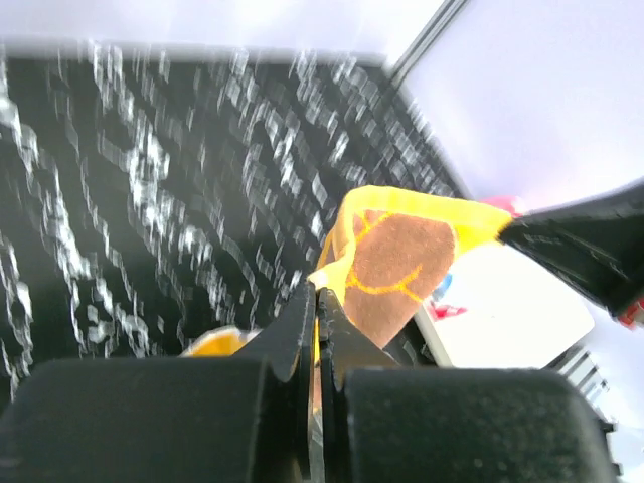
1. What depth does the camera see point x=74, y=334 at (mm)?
404 mm.
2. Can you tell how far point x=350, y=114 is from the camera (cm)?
77.0 cm.
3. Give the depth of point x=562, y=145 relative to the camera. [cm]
72.5 cm.
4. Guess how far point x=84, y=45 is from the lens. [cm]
54.7 cm.
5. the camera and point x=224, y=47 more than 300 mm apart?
Yes.
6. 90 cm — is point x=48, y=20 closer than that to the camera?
Yes.
